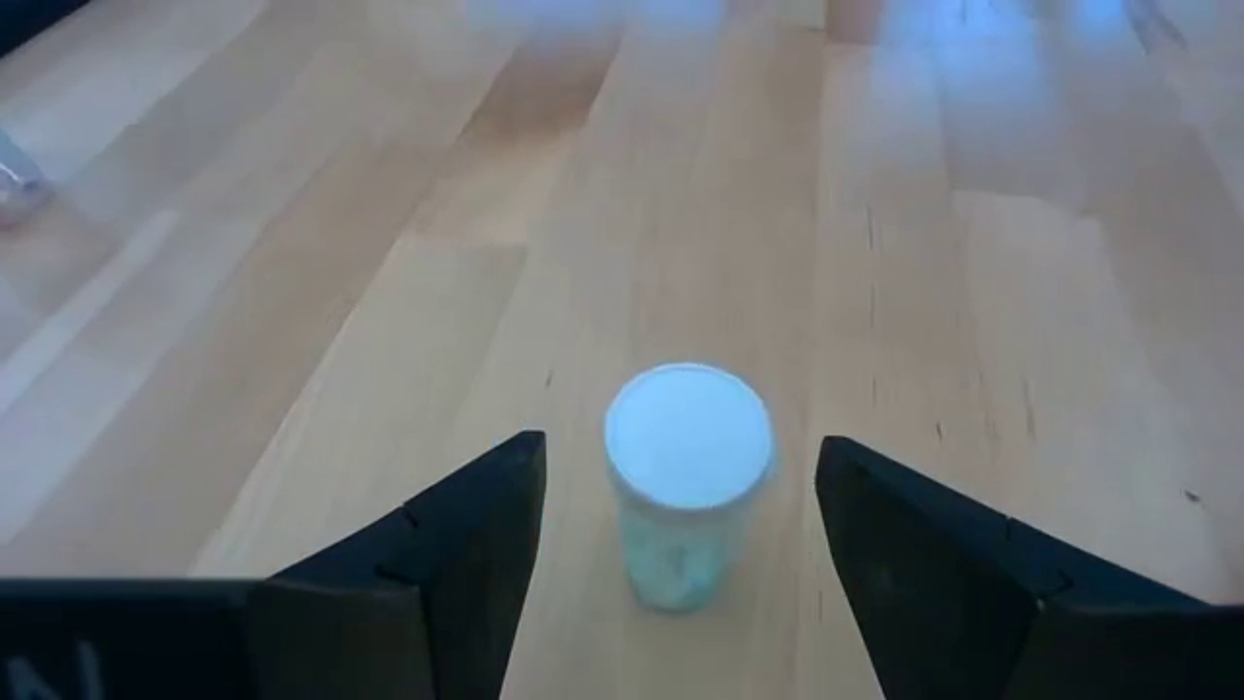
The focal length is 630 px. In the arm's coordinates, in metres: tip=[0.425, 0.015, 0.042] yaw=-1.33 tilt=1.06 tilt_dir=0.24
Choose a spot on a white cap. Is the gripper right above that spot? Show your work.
White cap: pixel (689, 434)
Where the gripper would land: (686, 466)
Gap right in the image ≈ 0.000 m
Gap up in the image ≈ -0.001 m
Image right, in the arm's axes = (cos(yaw), sin(yaw)) = (cos(-1.33), sin(-1.33)) = (0.238, -0.971)
Image up, in the arm's axes = (-sin(yaw), cos(yaw)) = (0.971, 0.238)
Move = gap right · image right + gap up · image up = 0.000 · (0.238, -0.971) + (-0.001) · (0.971, 0.238) = (-0.001, 0.000) m
Goal = tip + move = (0.425, 0.015) + (-0.001, 0.000) = (0.424, 0.015) m
Length of the move = √((-0.001)² + 0.000²) = 0.001 m
Lined up (within 0.02 m)? 0.001 < 0.02, so yes
